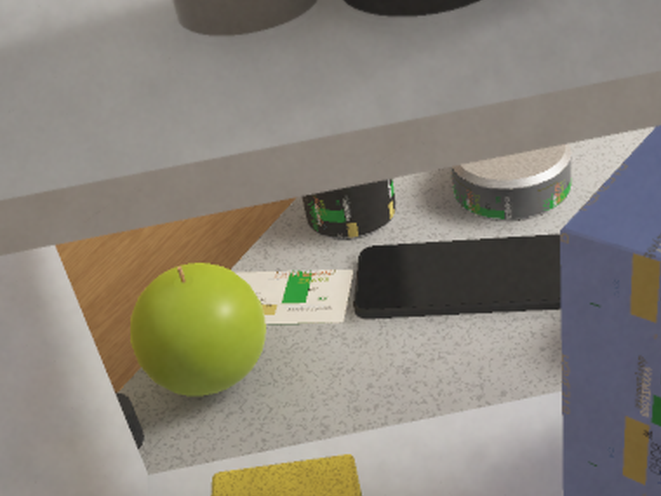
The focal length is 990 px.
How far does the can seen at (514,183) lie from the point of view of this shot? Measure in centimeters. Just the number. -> 67.3
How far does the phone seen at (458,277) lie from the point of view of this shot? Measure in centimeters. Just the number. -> 64.3
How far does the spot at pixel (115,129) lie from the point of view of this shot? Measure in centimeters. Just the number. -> 24.6
